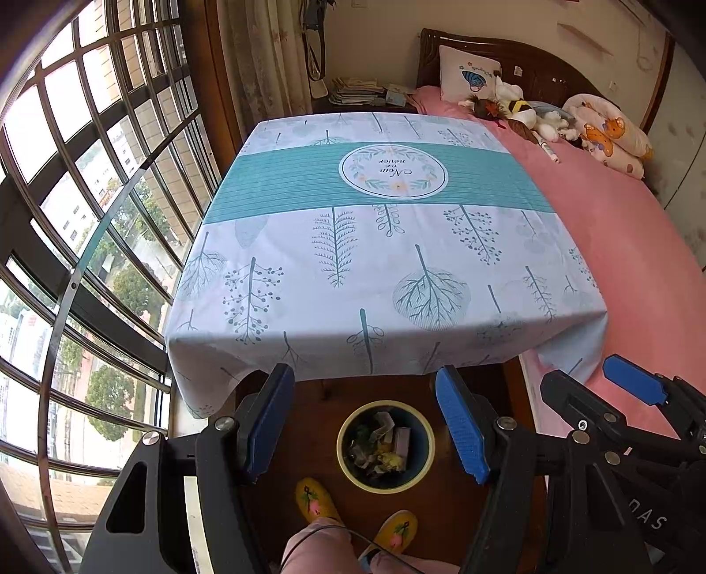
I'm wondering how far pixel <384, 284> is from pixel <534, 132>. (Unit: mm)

It's about 1291 mm.

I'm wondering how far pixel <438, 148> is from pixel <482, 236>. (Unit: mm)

It's about 272 mm.

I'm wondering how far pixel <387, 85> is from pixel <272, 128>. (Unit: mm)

It's about 940 mm.

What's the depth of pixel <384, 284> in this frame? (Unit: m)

That's 0.319 m.

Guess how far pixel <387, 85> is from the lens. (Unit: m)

About 1.093 m.

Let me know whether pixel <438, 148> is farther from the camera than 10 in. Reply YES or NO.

YES

